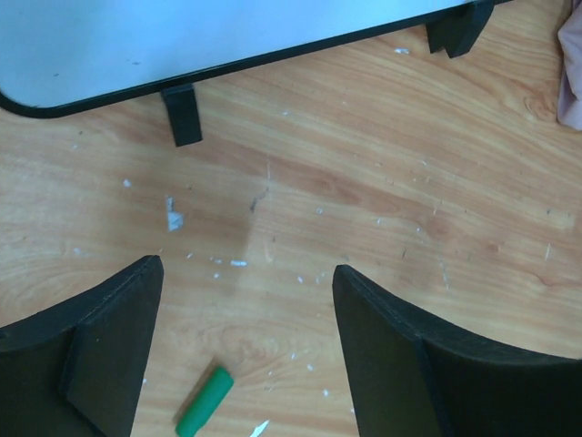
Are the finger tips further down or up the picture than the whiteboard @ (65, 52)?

Down

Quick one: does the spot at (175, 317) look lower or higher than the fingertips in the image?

Lower

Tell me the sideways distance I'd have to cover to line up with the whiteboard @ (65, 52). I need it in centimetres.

Left by 6.3 cm

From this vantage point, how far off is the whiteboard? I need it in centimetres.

13.5 cm

